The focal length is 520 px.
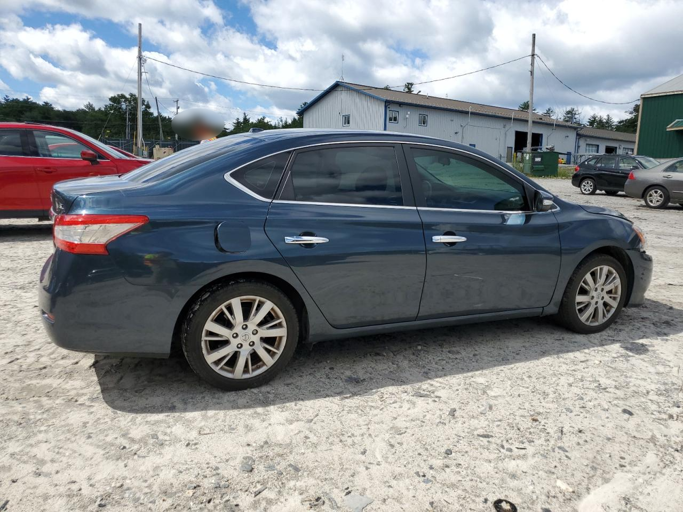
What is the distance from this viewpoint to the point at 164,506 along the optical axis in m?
2.15

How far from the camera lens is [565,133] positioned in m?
54.0

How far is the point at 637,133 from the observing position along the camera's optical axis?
33.9 m

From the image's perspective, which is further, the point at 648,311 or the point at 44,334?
the point at 648,311

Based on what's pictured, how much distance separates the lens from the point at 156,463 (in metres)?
2.44

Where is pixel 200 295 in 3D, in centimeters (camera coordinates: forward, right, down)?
(297, -80, 22)

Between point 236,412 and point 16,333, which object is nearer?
point 236,412

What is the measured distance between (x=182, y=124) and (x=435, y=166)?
13.7ft

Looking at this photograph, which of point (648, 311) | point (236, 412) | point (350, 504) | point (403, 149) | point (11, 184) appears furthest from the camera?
point (11, 184)

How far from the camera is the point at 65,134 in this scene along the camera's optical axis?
820 centimetres

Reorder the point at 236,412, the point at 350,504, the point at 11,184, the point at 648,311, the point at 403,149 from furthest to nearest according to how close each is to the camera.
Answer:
the point at 11,184
the point at 648,311
the point at 403,149
the point at 236,412
the point at 350,504

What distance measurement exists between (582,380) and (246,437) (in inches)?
86.1

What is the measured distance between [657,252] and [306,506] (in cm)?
754

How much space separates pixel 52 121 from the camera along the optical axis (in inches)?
2795

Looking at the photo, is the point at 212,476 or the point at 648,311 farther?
the point at 648,311

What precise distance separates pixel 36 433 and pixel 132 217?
3.93ft

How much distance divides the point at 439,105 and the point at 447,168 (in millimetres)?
40511

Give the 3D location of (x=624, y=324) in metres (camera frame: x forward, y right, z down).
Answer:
(4.57, 2.47, 0.60)

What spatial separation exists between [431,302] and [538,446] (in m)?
1.18

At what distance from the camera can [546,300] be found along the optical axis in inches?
158

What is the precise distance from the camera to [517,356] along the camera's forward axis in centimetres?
380

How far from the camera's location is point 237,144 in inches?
134

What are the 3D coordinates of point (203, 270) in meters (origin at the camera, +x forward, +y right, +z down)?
(2.88, -0.76, 0.08)
